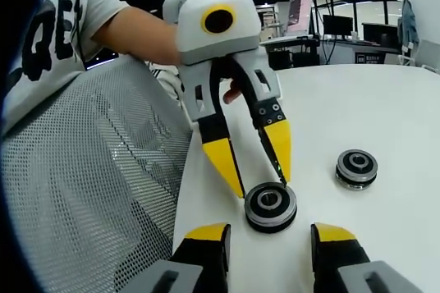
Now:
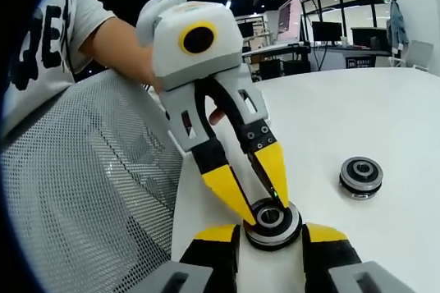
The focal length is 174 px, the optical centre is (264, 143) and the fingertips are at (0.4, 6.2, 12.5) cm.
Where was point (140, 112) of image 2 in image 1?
[149, 98]
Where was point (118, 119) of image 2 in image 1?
[127, 105]
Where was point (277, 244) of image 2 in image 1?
[275, 225]
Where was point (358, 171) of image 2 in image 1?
[354, 162]
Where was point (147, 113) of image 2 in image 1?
[156, 100]
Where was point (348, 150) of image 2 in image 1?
[347, 143]
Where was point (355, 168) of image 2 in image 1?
[351, 160]
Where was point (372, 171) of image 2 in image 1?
[367, 163]
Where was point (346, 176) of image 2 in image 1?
[342, 167]
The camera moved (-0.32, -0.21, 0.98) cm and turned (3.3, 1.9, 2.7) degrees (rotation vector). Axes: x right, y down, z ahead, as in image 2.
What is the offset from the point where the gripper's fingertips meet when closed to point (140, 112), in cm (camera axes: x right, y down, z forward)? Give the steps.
Match in image 1: (149, 98)
Lens distortion: too large to triangulate
Depth ≈ 20.7 cm
Right of the camera ≈ -18.3 cm
Down from the camera ≈ -4.7 cm
Offset = (right, down, depth) - fingertips = (-18.3, -4.7, 20.7) - (0.4, 6.2, 12.5) = (-18.7, -10.9, 8.2) cm
Would closing now pinch that exact spot? no
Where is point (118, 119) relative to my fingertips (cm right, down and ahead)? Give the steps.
Match in image 1: (127, 105)
Lens distortion: too large to triangulate
Depth ≈ 15.8 cm
Right of the camera ≈ -18.1 cm
Down from the camera ≈ -3.0 cm
Offset = (right, down, depth) - fingertips = (-18.1, -3.0, 15.8) - (0.4, 6.2, 12.5) = (-18.5, -9.2, 3.3) cm
Would closing now pinch that exact spot? no
